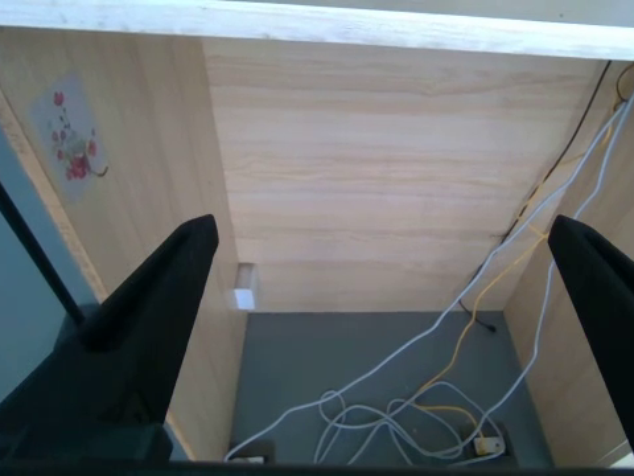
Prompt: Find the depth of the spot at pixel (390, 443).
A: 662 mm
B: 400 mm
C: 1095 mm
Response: C

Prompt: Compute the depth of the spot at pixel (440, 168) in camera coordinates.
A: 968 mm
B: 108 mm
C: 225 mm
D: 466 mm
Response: A

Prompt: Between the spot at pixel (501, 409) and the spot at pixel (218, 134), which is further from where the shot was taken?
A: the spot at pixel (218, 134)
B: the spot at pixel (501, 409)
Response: B

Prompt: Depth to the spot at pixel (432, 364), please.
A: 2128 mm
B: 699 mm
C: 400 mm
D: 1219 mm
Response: D

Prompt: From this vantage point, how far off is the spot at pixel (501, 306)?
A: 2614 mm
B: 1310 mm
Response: B

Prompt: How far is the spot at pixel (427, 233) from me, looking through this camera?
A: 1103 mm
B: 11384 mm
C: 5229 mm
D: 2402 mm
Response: A

